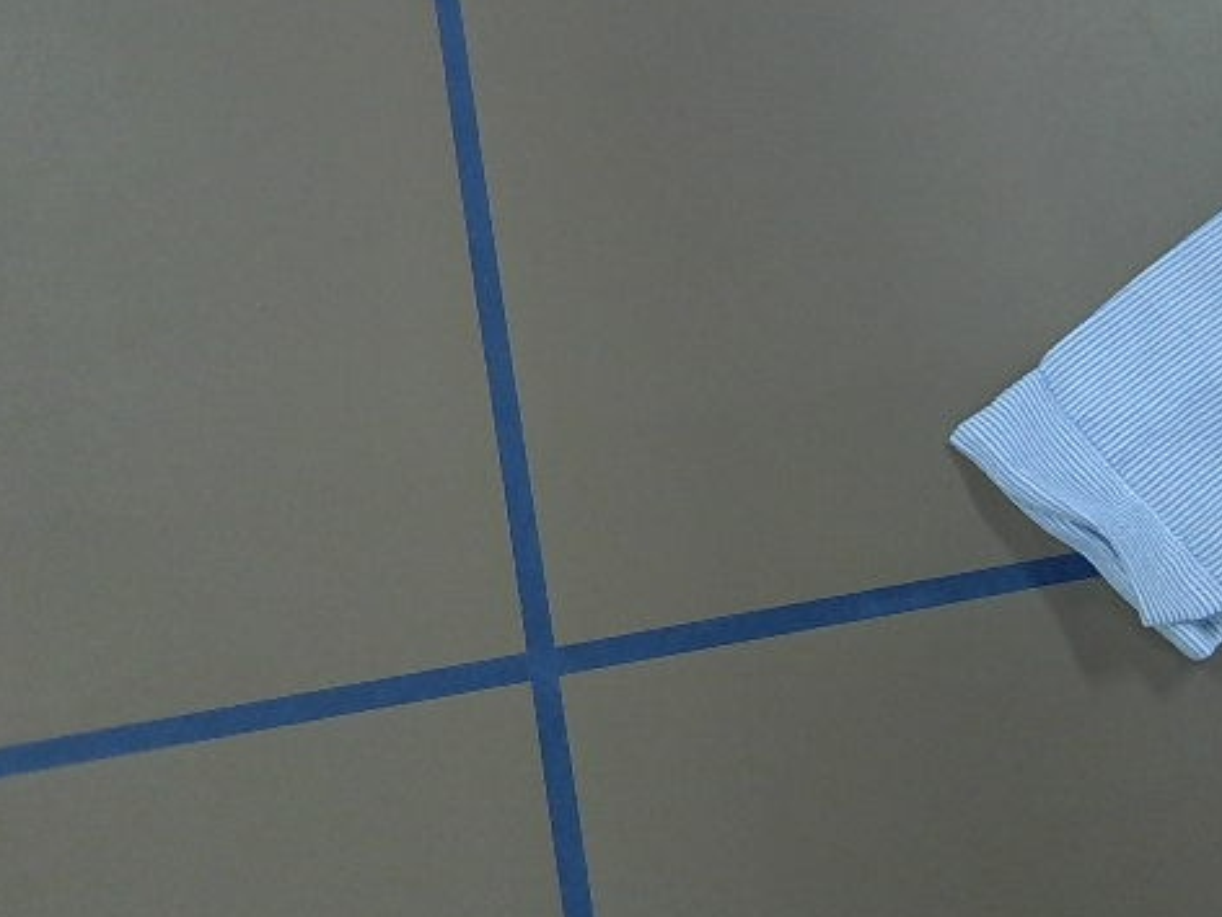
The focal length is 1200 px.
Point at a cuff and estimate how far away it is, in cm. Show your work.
Location: (1029, 444)
Endpoints: (993, 403), (1206, 657)
Span in the image = sqrt((1206 - 993)^2 + (657 - 403)^2) = 331 px
Actual span: about 11.2 cm
Depth = focal length * actual span / span in the image = 1200 * 11.2 / 331 = 40.6 cm
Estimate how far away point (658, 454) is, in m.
0.442
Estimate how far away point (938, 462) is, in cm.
44.2
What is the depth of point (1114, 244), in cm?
46.3
